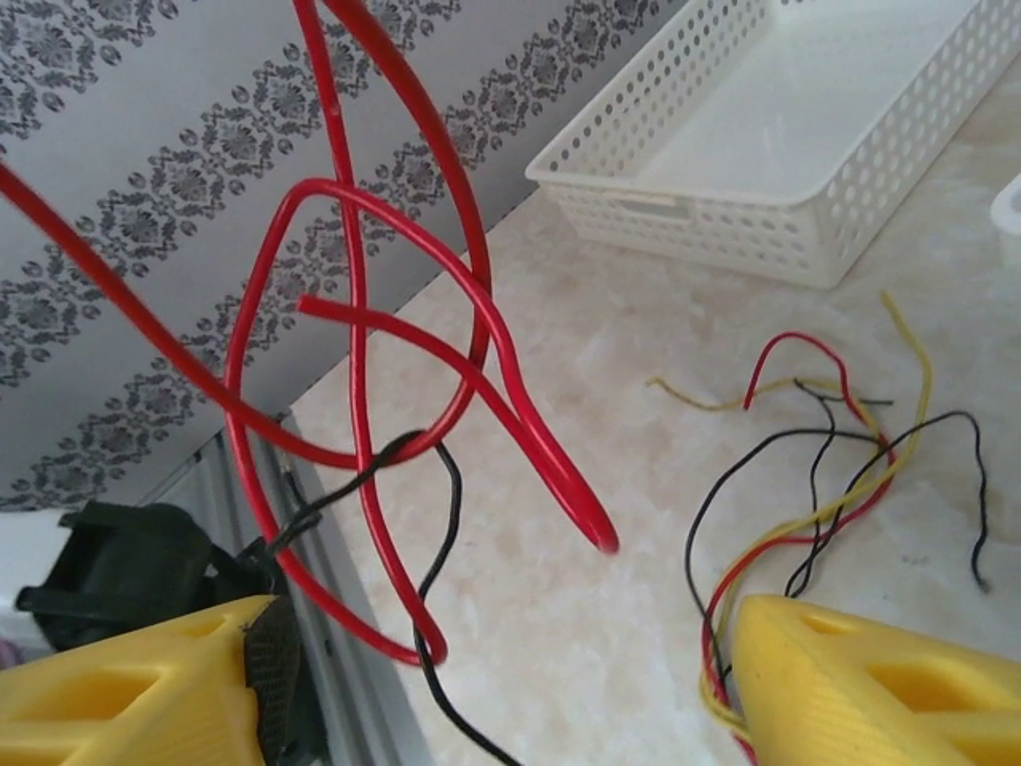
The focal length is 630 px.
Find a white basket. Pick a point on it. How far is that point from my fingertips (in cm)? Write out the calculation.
Where the fingertips would meet: at (515, 626), depth ≈ 9.3 cm
White basket: at (771, 128), depth ≈ 50.9 cm
Forward = object depth - fingertip depth = 50.9 - 9.3 = 41.6 cm
Right of the fingertips ≈ 21.2 cm
Down from the fingertips ≈ -24.9 cm
Distance = √(forward² + right² + down²) = √(41.6² + 21.2² + (-24.9)²) = 52.9 cm
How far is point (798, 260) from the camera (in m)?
0.37
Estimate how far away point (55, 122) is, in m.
0.50
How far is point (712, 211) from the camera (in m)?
0.38
